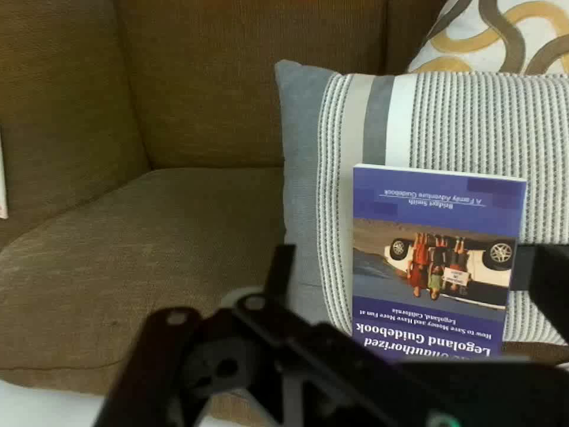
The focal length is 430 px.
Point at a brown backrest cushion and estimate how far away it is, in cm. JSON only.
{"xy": [35, 60], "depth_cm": 79.7}
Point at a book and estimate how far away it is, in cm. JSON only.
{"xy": [435, 217], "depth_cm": 41.1}
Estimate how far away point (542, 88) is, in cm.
41.6
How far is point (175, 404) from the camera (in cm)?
8.3
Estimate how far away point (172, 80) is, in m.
0.966
